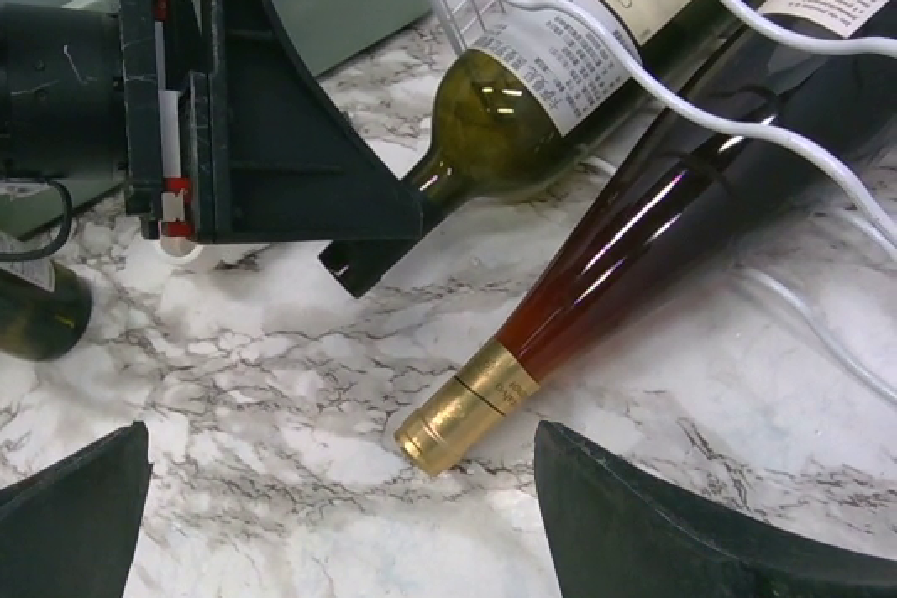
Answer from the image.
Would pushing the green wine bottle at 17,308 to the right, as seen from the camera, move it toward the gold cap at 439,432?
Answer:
yes
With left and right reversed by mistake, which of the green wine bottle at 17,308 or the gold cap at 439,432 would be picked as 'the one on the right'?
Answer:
the green wine bottle
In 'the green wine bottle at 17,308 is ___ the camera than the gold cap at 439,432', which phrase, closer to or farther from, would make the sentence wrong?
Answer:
closer to
